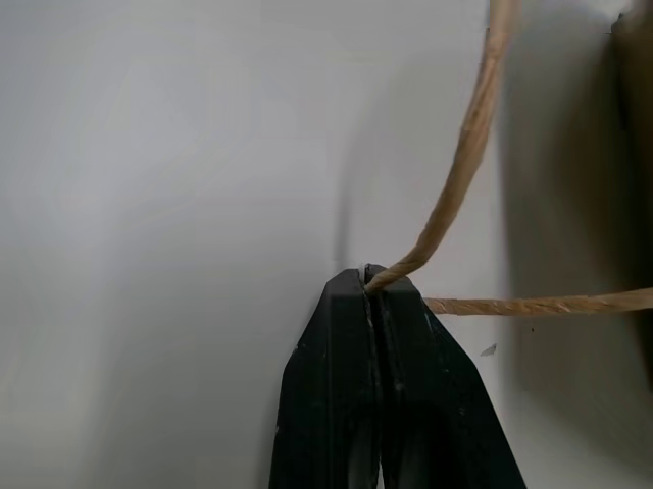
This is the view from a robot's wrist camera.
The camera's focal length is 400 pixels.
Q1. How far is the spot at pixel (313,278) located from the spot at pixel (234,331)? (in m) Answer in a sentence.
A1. As the crow flies, the spot at pixel (313,278) to the spot at pixel (234,331) is 0.022 m.

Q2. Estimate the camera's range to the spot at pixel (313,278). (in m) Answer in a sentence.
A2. From where the picture was taken, the spot at pixel (313,278) is about 0.098 m away.

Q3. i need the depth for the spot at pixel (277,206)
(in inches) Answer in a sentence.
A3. The camera is separated from the spot at pixel (277,206) by 3.9 in.

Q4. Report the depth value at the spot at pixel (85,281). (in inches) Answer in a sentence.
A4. The distance from the camera to the spot at pixel (85,281) is 3.4 in.

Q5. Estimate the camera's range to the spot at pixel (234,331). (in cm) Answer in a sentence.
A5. Along the camera's viewing axis, the spot at pixel (234,331) is 9.2 cm out.

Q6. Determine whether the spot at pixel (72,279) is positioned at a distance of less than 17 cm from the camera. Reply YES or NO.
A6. YES

